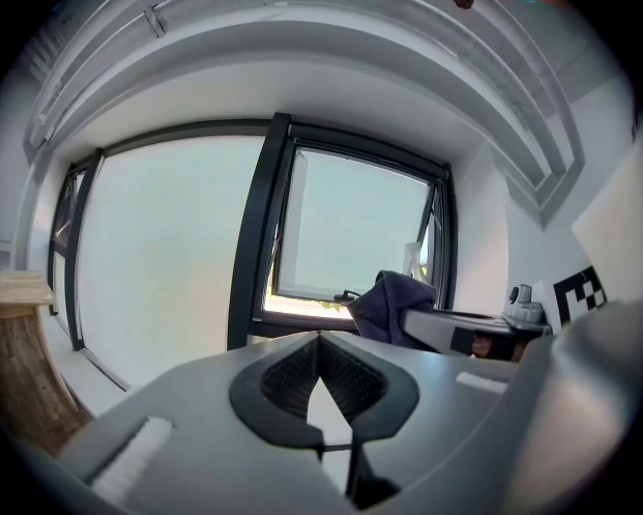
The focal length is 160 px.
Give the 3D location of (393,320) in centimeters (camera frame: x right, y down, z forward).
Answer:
(8.0, 7.0, 15.7)

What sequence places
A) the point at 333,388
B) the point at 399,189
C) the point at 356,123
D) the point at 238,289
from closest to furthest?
the point at 333,388 < the point at 238,289 < the point at 356,123 < the point at 399,189

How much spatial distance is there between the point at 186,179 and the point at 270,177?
0.51 m

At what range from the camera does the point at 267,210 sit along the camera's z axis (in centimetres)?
52.0

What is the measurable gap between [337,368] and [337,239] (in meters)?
0.75

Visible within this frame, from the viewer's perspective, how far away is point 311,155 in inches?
27.33

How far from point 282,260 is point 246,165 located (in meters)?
0.50

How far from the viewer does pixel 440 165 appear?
0.69m

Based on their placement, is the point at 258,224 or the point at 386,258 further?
the point at 386,258

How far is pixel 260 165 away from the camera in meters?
0.51

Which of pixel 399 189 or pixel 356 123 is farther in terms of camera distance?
pixel 399 189

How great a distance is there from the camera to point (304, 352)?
0.288 ft

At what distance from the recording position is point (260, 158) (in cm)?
50.9

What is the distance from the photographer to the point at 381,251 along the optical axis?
854 mm

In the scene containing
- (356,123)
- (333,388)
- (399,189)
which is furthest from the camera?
(399,189)

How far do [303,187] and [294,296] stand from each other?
1.900ft

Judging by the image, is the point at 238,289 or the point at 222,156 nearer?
the point at 238,289

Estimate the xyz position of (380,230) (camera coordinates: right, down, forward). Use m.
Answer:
(0.325, -0.149, 0.825)

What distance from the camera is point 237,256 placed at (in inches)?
19.00

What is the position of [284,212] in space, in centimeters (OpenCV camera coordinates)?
(-18.1, -21.7, 73.1)

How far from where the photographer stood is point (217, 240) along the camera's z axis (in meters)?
0.62

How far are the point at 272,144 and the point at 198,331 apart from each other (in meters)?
0.90

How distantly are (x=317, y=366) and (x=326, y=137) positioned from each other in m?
0.75
